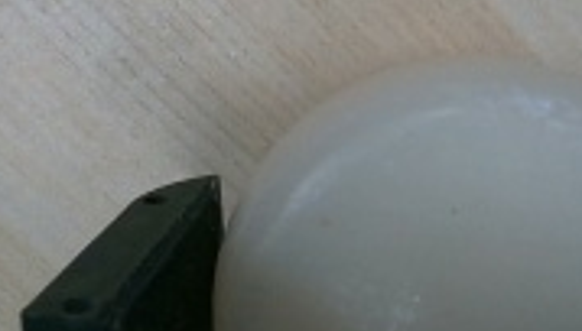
At what distance from the camera does the surface at x=570, y=225 appear, in m? Round it.
0.07 m
Compute the norm of the vector from the smooth glossy off-white ball at x=473, y=309 to the surface at x=362, y=34. I need it in m. Round it.
0.05 m
The smooth glossy off-white ball at x=473, y=309 — depth, in m? Round it.
0.07 m
In this picture, how far from the camera is the surface at x=362, y=34, in m? Round it.
0.11 m
Is it the surface at x=86, y=76 or the surface at x=69, y=287 that's closer to the camera?
the surface at x=69, y=287
